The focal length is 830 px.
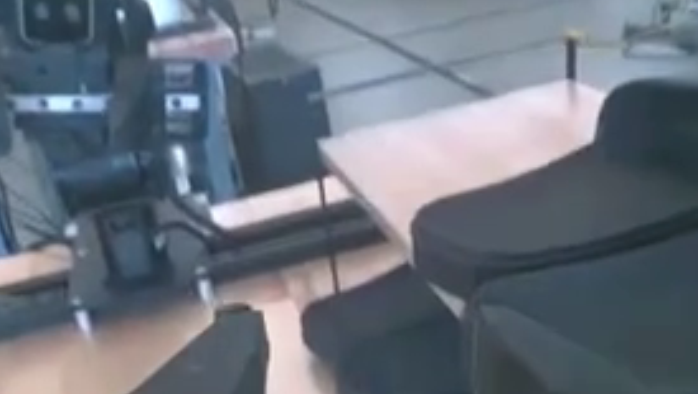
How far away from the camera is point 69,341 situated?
2.229 ft

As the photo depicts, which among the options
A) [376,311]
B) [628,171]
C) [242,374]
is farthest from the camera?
[376,311]

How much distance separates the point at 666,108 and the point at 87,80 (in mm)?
330

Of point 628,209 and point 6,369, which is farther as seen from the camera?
point 6,369

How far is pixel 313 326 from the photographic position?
1.947 feet

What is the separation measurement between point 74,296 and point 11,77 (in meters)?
0.255

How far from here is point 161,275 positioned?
0.714 m

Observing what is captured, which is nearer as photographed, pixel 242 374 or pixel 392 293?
pixel 242 374

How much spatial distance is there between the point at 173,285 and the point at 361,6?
4.509 m

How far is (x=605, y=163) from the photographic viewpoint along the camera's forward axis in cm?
40.3

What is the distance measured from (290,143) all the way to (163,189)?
198.4 cm

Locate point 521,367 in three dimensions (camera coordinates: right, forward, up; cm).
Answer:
(1.8, 8.8, -1.8)

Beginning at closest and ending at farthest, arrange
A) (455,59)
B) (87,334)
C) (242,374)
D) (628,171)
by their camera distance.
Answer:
(242,374) < (628,171) < (87,334) < (455,59)

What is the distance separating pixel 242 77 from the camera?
265.8 centimetres

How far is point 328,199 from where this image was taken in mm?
848

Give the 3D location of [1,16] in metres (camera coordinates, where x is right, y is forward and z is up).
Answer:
(-0.220, 0.508, 0.114)

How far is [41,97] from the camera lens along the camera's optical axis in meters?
0.493

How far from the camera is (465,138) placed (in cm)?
55.9

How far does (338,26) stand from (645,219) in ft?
14.874

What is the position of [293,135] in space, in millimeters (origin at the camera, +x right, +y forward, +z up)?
(-185, 2673, 197)

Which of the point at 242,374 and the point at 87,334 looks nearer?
the point at 242,374

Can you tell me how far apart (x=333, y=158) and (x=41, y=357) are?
1.002 feet

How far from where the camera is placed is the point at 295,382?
57.8cm
